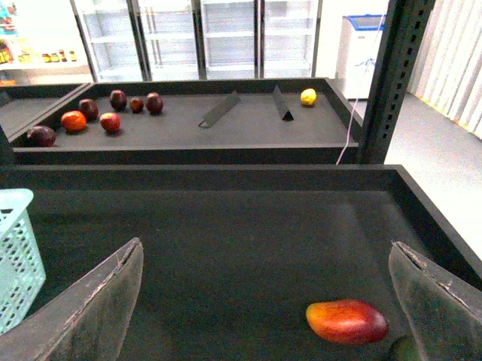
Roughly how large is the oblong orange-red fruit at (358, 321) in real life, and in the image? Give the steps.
Actual size ≈ 12.1 cm
Edges: (307, 321), (387, 321)
Size in the image = 387 − 307 = 80 px
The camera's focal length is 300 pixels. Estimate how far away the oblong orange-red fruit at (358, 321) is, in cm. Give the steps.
Distance from the camera = focal length × actual size ÷ size in the image = 300 × 12.1 ÷ 80 = 45.4 cm
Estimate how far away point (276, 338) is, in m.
0.48
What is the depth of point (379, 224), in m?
0.72
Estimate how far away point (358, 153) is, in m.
0.88
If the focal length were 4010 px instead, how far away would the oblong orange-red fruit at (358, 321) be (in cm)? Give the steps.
Distance from the camera = focal length × actual size ÷ size in the image = 4010 × 12.1 ÷ 80 = 606.5 cm
